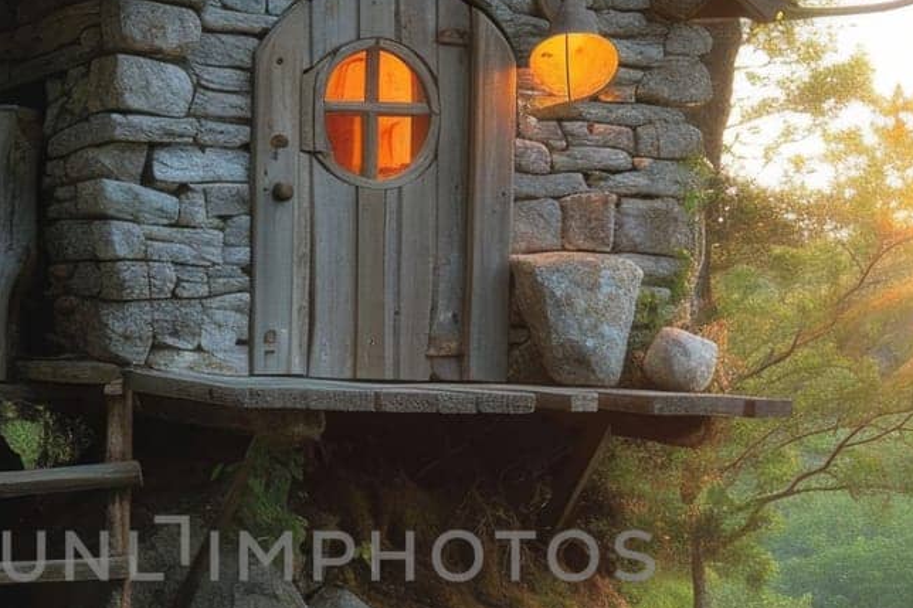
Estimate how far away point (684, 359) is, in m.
8.48
